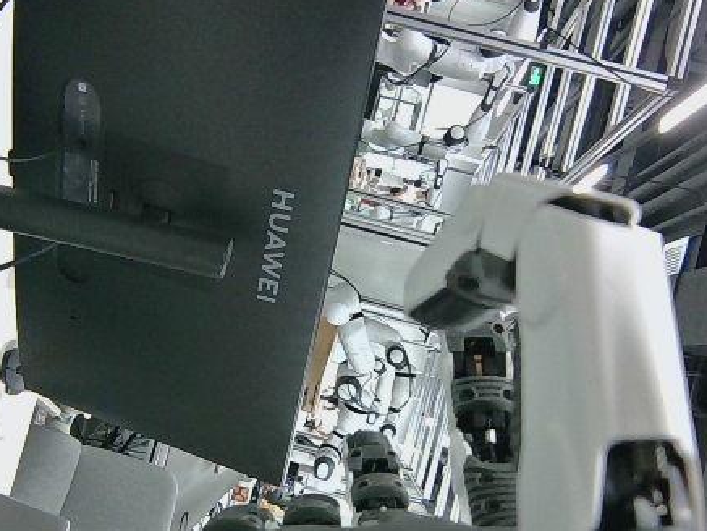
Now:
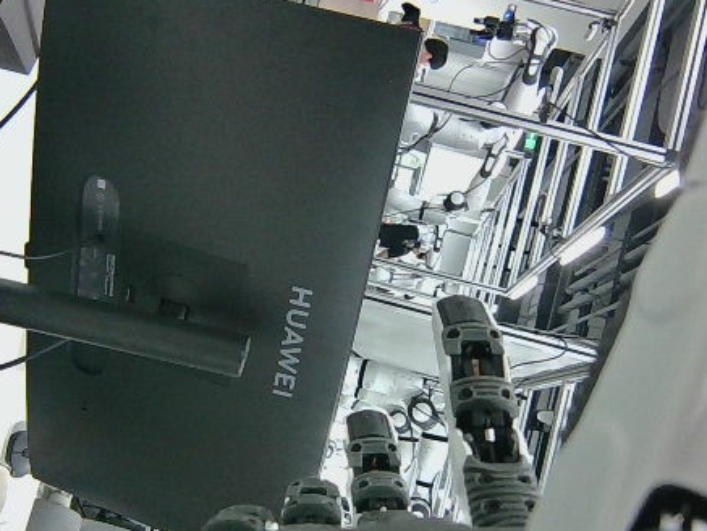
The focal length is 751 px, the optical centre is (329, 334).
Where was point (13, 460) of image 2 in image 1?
[8, 377]
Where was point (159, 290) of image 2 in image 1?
[142, 196]
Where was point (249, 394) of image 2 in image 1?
[235, 300]
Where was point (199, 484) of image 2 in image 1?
[187, 392]
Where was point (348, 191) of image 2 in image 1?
[328, 91]
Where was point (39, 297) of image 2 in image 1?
[22, 198]
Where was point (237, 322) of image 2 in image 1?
[220, 227]
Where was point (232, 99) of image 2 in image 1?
out of view
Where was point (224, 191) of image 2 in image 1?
[204, 92]
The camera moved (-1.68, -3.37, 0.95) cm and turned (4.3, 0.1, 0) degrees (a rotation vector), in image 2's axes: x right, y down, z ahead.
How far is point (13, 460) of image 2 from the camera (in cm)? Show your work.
Match in image 1: (8, 377)
Lens distortion: small
Corrected for the turn = (8, 377) rotated by (-4.3, -0.1, 0) degrees = (4, 434)
Disparity in y = 434 - 460 = -26 px
Pixels from centre = 434 - 334 = 100 px
Depth = (focal length × move down - pixels from centre × move ahead) / disparity = (751 × (-3.37) - 100 × 0.95) / (-26) = (-2530.87 - 95) / (-26) = -2625.87 / (-26) = 101.0 cm
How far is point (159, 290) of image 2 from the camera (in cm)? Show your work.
Match in image 1: (142, 196)
Lens distortion: small
Corrected for the turn = (142, 196) rotated by (-4.3, -0.1, 0) degrees = (143, 254)
Disparity in y = 254 - 290 = -36 px
Pixels from centre = 254 - 334 = -80 px
Depth = (focal length × move down - pixels from centre × move ahead) / disparity = (751 × (-3.37) - (-80) × 0.95) / (-36) = (-2530.87 - (-76)) / (-36) = -2454.87 / (-36) = 68.2 cm
